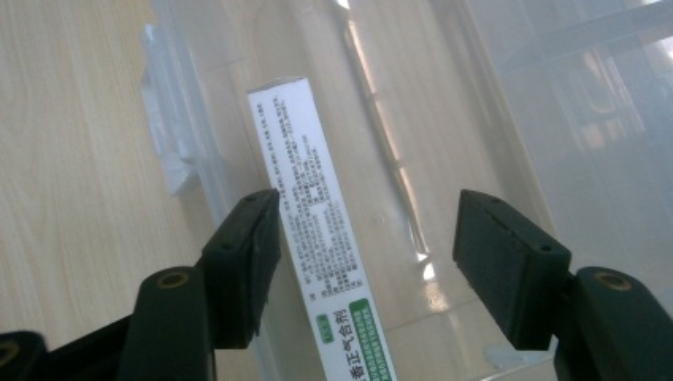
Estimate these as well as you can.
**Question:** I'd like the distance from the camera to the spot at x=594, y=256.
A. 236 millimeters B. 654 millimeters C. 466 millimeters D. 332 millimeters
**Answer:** A.

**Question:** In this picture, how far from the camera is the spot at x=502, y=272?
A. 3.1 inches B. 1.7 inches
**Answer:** A.

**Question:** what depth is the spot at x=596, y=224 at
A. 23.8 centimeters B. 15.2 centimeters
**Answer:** A.

